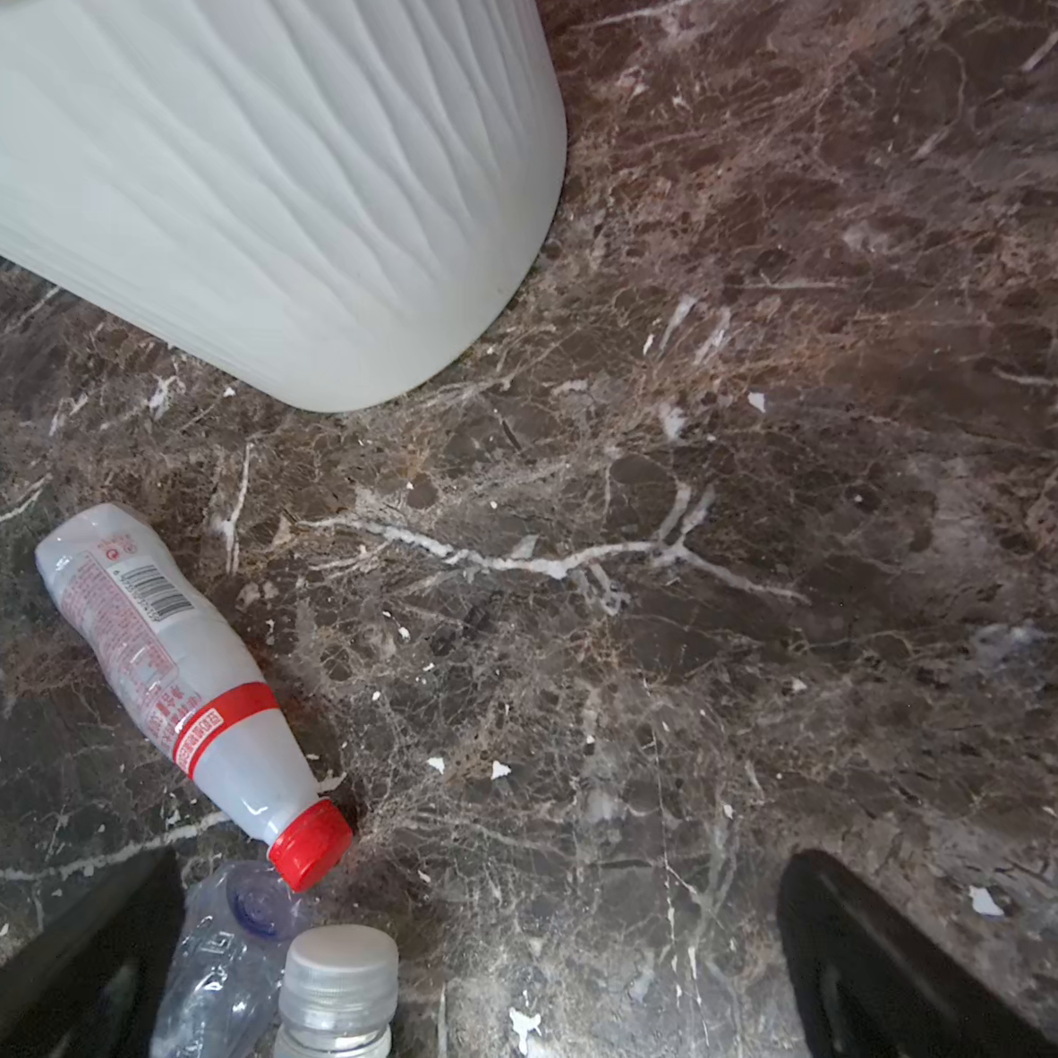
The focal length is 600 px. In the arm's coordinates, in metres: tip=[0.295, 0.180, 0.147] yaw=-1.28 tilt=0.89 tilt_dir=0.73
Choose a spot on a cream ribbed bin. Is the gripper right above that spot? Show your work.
Cream ribbed bin: at (228, 187)
Spot straight below the gripper: (656, 810)
Error right in the image ≈ -0.082 m
Error up in the image ≈ 0.165 m
Image right, in the arm's axes = (cos(yaw), sin(yaw)) = (cos(-1.28), sin(-1.28)) = (0.287, -0.958)
Image up, in the arm's axes = (-sin(yaw), cos(yaw)) = (0.958, 0.287)
Move = error right × image right + error up × image up = -0.082 × (0.287, -0.958) + 0.165 × (0.958, 0.287) = (0.135, 0.126) m
Target = tip + move = (0.295, 0.180) + (0.135, 0.126) = (0.430, 0.306) m
Length of the move = √(0.135² + 0.126²) = 0.185 m
Lined up (within 0.02 m)? 0.185 ≥ 0.02, so no
